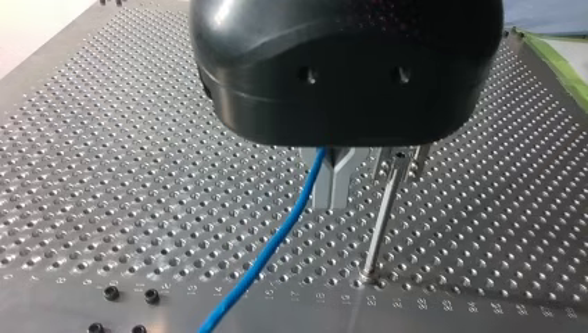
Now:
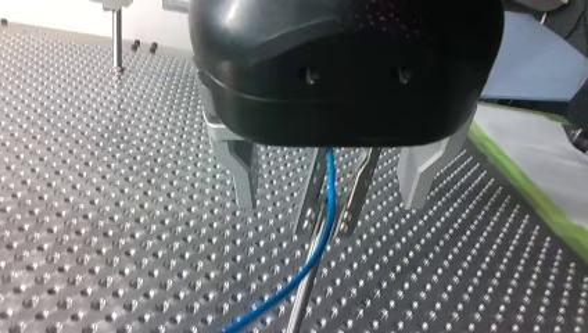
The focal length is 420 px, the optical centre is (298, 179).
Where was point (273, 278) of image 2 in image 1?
[359, 213]
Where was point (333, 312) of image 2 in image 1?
[409, 241]
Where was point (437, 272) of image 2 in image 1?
[506, 211]
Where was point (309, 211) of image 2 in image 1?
[384, 163]
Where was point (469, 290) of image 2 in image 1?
[536, 227]
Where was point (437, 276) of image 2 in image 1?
[506, 215]
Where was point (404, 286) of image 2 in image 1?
[473, 222]
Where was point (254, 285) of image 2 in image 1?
[344, 218]
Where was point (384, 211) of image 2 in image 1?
[461, 157]
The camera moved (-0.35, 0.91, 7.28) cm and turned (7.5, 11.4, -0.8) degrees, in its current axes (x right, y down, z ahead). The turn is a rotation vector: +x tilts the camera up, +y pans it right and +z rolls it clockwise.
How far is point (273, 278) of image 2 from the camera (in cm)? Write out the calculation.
In image 1: (359, 213)
Lens distortion: small
With the camera's turn undone = (359, 213) rotated by (-7.5, -11.4, 0.8) degrees = (274, 269)
Disparity in y = 269 - 278 = -9 px, too small to triangulate
Estimated depth ~ 32.8 cm
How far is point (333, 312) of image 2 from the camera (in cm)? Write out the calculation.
In image 1: (409, 241)
Lens distortion: small
With the camera's turn undone = (409, 241) rotated by (-7.5, -11.4, 0.8) degrees = (323, 297)
Disparity in y = 297 - 312 = -15 px
Pixels from centre = 297 - 179 = 118 px
Depth = (focal length * move down - pixels from centre * move ahead) / disparity = (420 * 0.91 - 118 * 7.28) / (-15) = (382.2 - 859.04) / (-15) = -476.84 / (-15) = 31.8 cm
